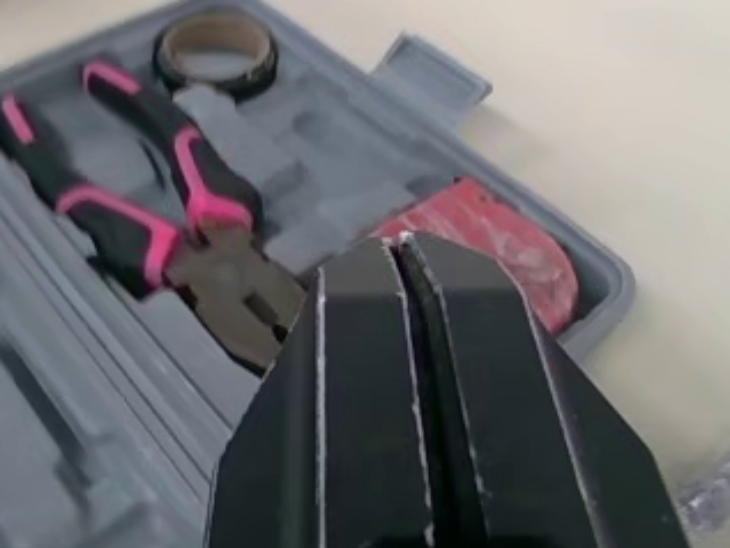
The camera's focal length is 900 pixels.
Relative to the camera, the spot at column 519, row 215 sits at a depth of 26 cm.
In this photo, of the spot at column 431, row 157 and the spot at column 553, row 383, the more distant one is the spot at column 431, row 157.
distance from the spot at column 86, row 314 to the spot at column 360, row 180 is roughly 10 cm
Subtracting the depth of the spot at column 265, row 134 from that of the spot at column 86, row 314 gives -6 cm.
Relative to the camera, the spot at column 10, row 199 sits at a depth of 26 cm.
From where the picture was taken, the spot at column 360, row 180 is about 28 cm away.
